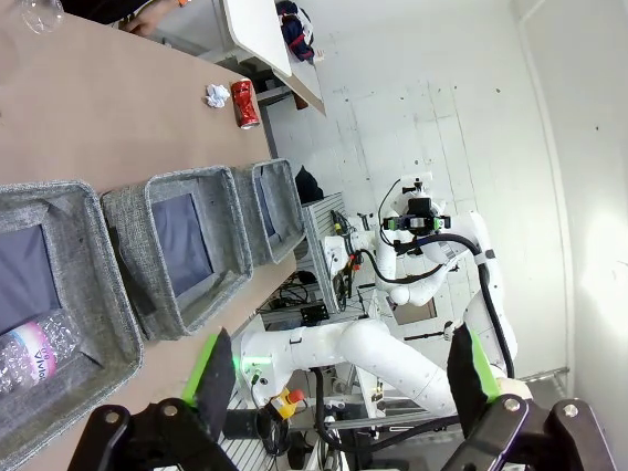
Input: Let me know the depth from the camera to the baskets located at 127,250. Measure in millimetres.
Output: Around 476 millimetres.
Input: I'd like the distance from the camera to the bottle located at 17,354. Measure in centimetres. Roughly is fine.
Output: Approximately 28 centimetres.
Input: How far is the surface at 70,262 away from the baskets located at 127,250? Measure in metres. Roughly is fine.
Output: My estimate is 0.08 metres.
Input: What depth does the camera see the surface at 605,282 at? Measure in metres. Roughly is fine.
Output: Roughly 2.44 metres from the viewpoint.
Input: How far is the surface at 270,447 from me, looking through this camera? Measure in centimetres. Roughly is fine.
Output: About 104 centimetres from the camera.
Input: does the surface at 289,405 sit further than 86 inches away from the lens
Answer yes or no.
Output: No.
